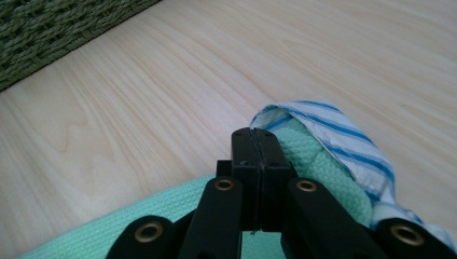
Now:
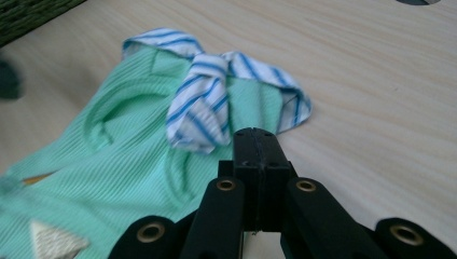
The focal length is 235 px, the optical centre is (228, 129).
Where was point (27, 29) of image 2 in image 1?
[11, 81]
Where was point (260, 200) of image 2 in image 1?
on the gripper
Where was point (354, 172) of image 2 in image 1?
out of view
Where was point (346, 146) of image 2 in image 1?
out of view
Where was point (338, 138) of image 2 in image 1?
out of view
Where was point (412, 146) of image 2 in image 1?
out of view
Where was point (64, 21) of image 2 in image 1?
[61, 69]
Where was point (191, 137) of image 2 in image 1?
out of view
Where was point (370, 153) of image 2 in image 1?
out of view
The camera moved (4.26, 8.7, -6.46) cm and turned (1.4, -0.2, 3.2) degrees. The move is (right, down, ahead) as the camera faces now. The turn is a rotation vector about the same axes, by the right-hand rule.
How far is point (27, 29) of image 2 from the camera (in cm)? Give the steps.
Same point in image 1: (11, 81)
Lens distortion: small
Corrected for the turn = (11, 81) rotated by (-1.4, 0.2, -3.2) degrees = (11, 99)
Shift in y = 99 − 29 = 70 px
Pixels from centre = 99 − 129 = -30 px
Depth = (focal length × move down − pixels from centre × move ahead) ÷ shift = (235 × 8.7 − (-30) × (-6.46)) ÷ 70 = (2044.5 − 193.8) ÷ 70 = 1850.7 ÷ 70 = 26.4 cm
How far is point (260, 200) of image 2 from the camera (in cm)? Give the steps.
Same point in image 1: it moves with the camera, so can't triangulate
Depth by eye ≈ 7.4 cm
